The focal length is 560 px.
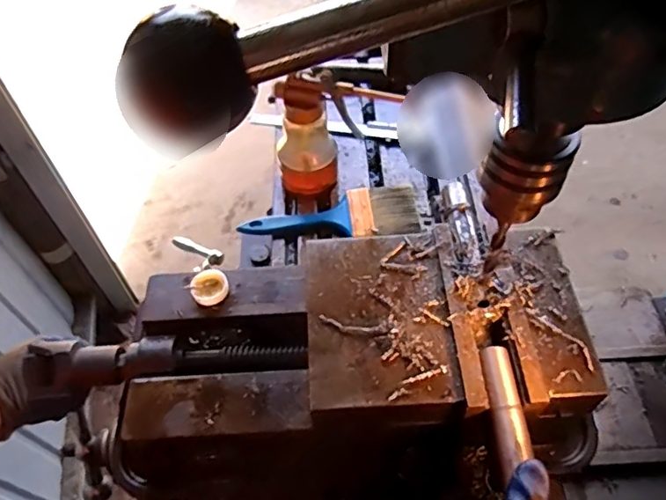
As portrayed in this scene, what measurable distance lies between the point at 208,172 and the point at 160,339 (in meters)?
1.356

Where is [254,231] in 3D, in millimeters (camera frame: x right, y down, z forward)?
(-86, -21, 613)

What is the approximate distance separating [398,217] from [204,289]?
0.232 m

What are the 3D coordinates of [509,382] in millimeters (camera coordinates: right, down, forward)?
(126, 95, 400)

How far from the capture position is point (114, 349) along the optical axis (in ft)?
1.607

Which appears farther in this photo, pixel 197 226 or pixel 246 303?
pixel 197 226

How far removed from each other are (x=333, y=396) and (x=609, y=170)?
169.1 cm

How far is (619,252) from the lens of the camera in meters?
1.663

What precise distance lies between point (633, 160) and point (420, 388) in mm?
1676

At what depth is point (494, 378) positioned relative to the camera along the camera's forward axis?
1.313 ft

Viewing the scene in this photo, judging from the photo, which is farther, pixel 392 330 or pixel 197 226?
pixel 197 226

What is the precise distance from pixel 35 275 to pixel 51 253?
67 millimetres

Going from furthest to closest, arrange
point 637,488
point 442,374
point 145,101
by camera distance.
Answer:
point 637,488, point 442,374, point 145,101

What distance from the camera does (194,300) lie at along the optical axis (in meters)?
0.486

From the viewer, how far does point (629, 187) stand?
178.3 cm

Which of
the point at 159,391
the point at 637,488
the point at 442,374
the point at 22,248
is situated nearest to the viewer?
the point at 442,374

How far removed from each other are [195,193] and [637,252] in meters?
1.371

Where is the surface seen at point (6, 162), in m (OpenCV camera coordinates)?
(-0.643, -0.172, 1.100)

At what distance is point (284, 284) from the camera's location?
0.497 m

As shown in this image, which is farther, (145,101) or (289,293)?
(289,293)

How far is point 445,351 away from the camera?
0.414m

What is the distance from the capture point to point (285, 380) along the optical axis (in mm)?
448

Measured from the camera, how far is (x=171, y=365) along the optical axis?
18.65 inches
